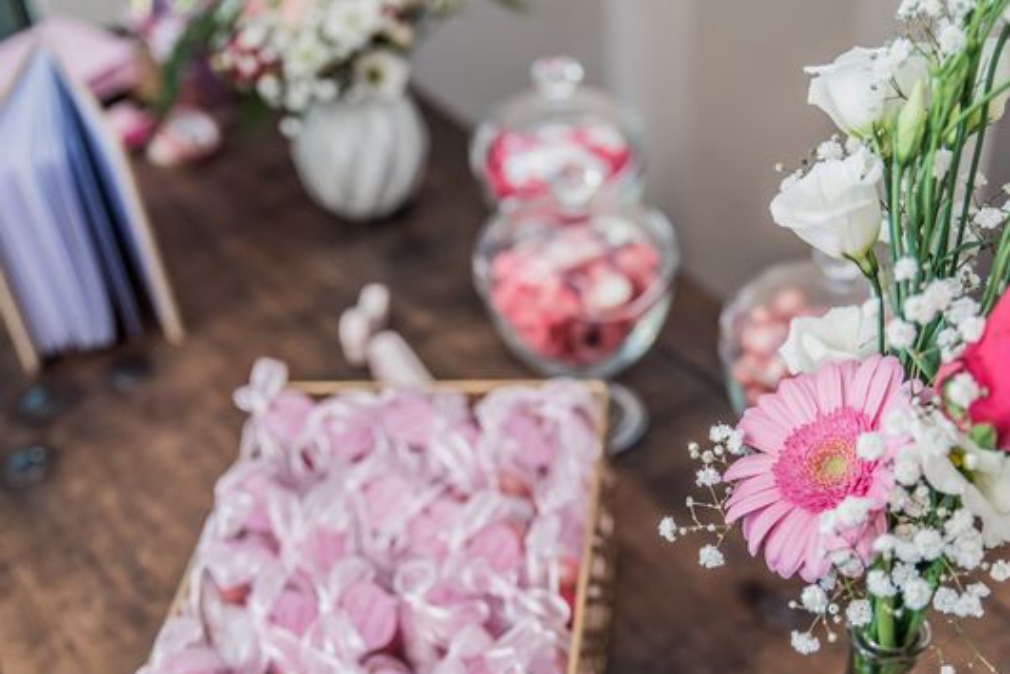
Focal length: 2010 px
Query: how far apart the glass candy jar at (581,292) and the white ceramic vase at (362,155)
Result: 0.27 metres.
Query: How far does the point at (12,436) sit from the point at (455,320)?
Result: 0.30 metres.
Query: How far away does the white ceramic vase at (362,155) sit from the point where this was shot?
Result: 1.44 metres.
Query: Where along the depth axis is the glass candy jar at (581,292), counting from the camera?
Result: 1.24 metres.
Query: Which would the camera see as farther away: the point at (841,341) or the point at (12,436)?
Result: The point at (12,436).
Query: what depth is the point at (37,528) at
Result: 1.25 metres.
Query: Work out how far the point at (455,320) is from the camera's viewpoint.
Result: 1.38 metres.
